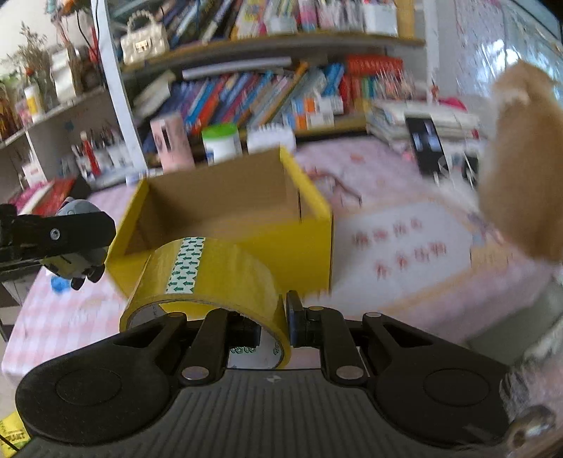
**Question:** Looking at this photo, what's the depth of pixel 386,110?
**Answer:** ~22.3 inches

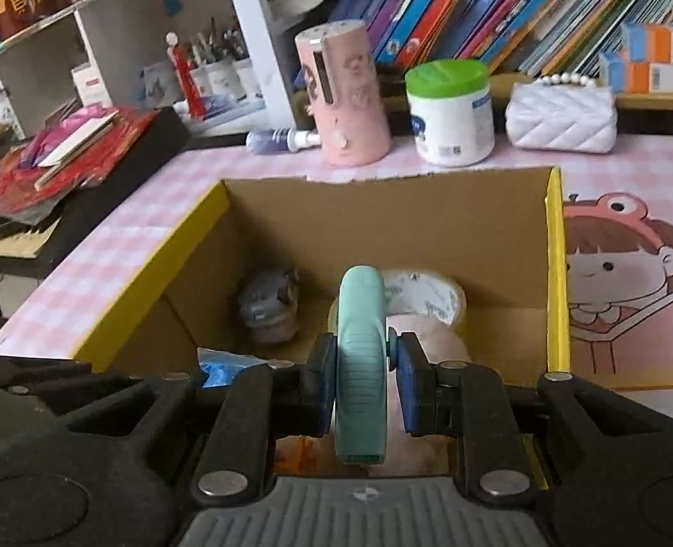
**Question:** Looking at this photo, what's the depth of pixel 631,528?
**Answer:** ~1.7 inches

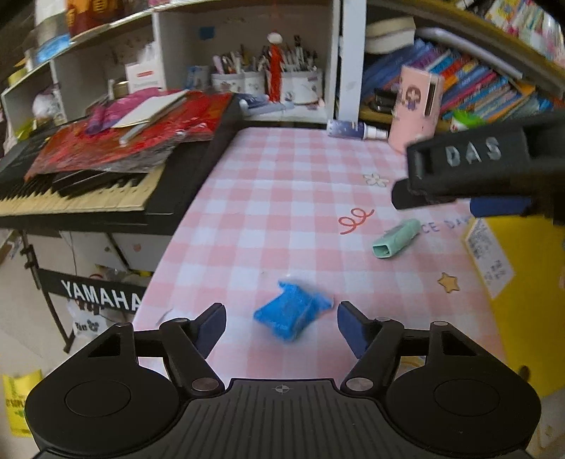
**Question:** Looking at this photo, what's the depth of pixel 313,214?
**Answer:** ~12.0 inches

